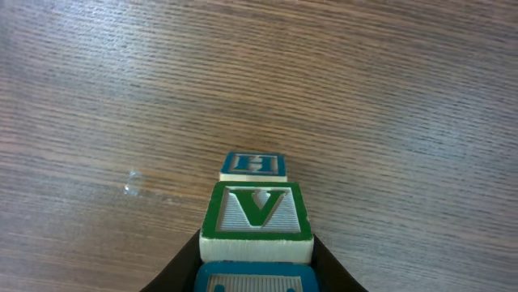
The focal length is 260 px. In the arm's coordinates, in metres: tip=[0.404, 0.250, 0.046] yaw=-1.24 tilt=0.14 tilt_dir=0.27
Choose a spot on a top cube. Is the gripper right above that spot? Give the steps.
Top cube: pixel (248, 166)
Going straight down, the gripper lands at: (256, 179)
Error right in the picture ≈ -0.003 m
Error up in the picture ≈ 0.020 m
Picture right, in the arm's axes = (cos(yaw), sin(yaw)) = (cos(-1.24), sin(-1.24)) = (0.325, -0.946)
Picture up, in the arm's axes = (-sin(yaw), cos(yaw)) = (0.946, 0.325)
Move = error right · picture right + error up · picture up = -0.003 · (0.325, -0.946) + 0.020 · (0.946, 0.325) = (0.018, 0.009) m
New position = tip + move = (0.404, 0.250) + (0.018, 0.009) = (0.422, 0.259) m
Distance to move = √(0.018² + 0.009²) = 0.02012 m
Lined up (within 0.02 m)? 0.02012 ≥ 0.02, so no
